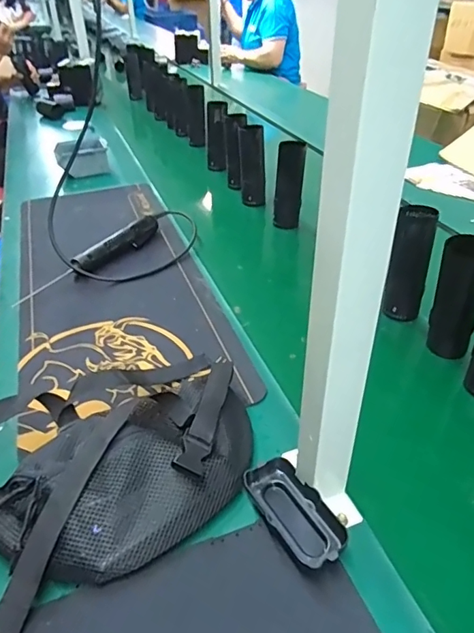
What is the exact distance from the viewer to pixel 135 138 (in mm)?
2074

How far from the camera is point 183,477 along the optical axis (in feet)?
1.527

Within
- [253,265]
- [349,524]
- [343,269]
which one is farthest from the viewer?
[253,265]

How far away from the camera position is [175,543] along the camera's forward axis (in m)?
0.439

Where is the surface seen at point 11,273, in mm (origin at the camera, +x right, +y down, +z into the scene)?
(-398, -75, 854)

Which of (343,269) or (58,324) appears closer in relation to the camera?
(343,269)

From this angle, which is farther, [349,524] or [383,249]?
[349,524]

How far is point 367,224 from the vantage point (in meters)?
0.306

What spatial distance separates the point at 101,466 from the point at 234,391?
0.641 feet

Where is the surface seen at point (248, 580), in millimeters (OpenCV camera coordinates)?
(11, 233, 426)

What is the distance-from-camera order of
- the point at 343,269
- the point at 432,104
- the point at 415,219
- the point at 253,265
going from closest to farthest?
the point at 343,269, the point at 415,219, the point at 253,265, the point at 432,104

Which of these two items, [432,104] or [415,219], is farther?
[432,104]

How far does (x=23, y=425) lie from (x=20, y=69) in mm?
2019

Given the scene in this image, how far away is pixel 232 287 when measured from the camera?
83.2 centimetres

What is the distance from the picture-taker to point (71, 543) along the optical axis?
41.3cm

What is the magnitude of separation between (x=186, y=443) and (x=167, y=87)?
1444 millimetres

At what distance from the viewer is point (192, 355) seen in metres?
0.658

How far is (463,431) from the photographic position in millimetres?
654

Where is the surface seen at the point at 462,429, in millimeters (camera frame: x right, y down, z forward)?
(307, 153, 655)

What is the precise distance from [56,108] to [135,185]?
2.857ft

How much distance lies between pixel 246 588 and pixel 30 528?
0.640 feet

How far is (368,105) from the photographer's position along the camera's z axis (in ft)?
0.859

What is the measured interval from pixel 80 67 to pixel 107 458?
1884 millimetres
